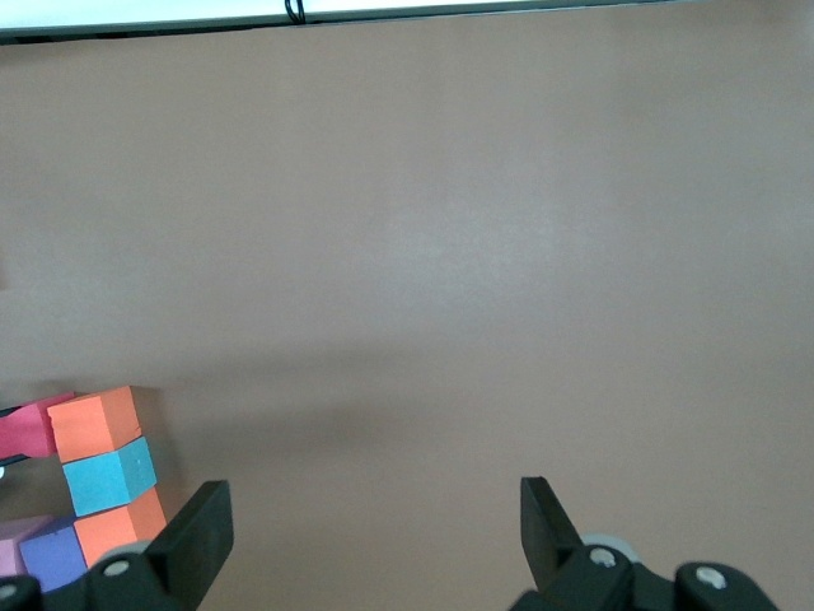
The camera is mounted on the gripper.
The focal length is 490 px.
Taking min over x of the image's centre point and the cube @ (27, 433), which would be picked, the centre or the object? Answer in JSON. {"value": "the object"}
Which vertical line of a 3x3 composition grid lies farther from the blue block @ (108, 480): left or right? Answer in JSON. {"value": "right"}
